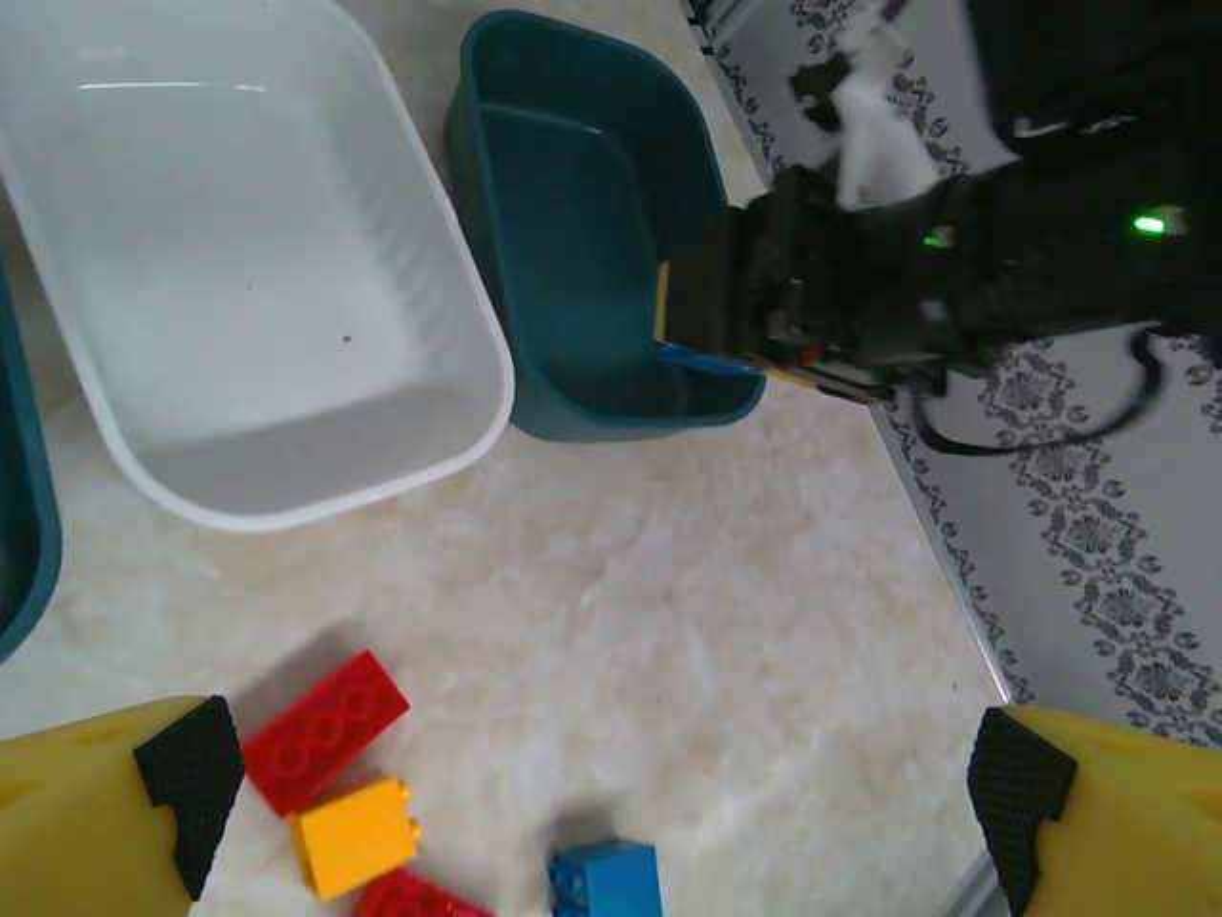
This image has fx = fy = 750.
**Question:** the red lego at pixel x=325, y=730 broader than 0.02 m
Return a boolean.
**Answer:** true

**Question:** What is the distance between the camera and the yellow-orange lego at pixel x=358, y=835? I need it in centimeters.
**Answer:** Looks like 28.6 cm.

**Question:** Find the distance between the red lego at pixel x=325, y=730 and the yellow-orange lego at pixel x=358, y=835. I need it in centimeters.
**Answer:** 4.2 cm or so.

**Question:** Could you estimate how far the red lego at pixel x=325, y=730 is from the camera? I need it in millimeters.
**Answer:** Approximately 302 mm.

